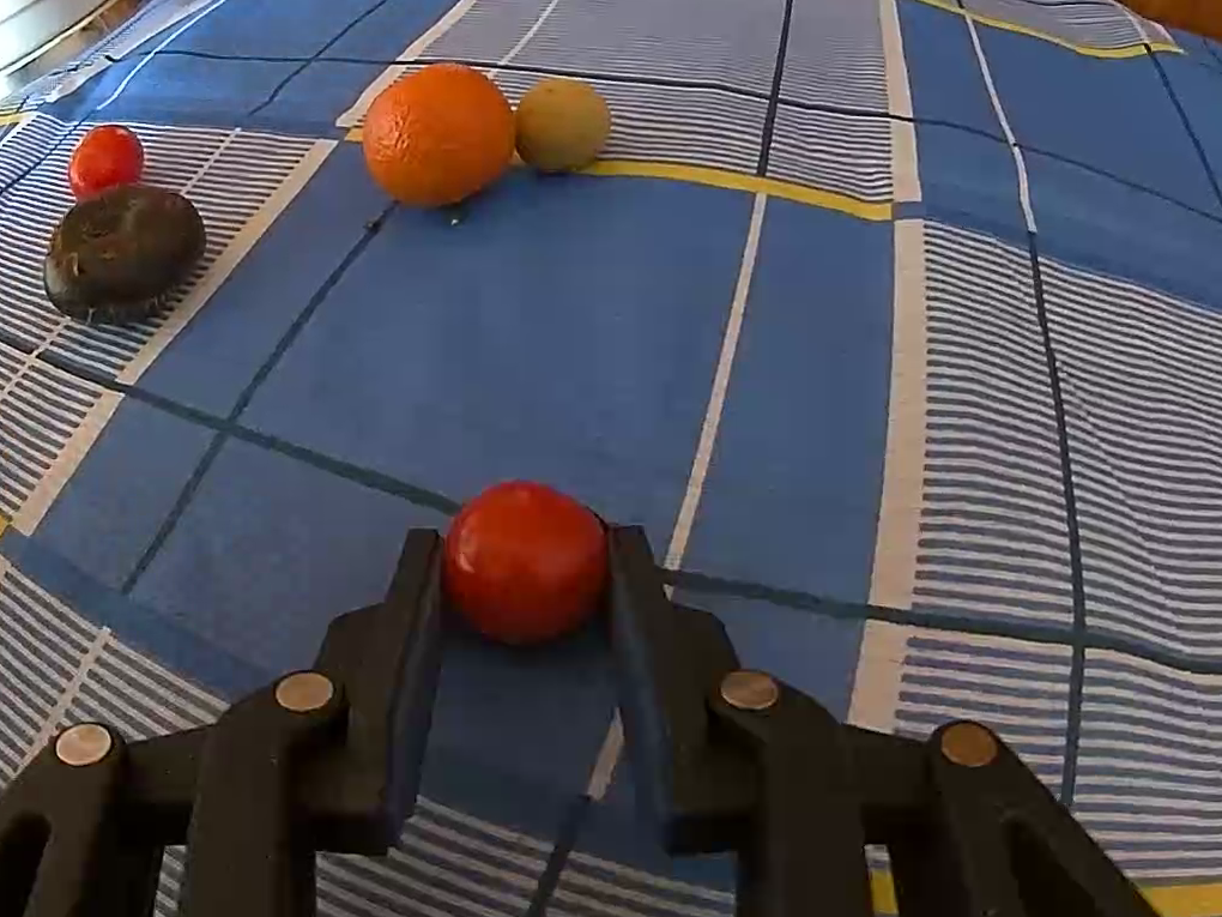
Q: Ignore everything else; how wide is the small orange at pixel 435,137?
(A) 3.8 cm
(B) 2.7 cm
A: (A) 3.8 cm
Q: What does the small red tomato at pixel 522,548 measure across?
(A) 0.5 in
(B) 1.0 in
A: (B) 1.0 in
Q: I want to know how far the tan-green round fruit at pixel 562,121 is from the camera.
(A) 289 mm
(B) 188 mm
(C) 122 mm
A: (B) 188 mm
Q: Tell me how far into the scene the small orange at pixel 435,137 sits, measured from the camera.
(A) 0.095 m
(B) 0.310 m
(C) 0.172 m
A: (C) 0.172 m
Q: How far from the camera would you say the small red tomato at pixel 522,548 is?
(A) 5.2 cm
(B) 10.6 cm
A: (B) 10.6 cm
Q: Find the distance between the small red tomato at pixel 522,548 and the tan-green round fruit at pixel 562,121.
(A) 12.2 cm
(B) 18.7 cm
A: (A) 12.2 cm
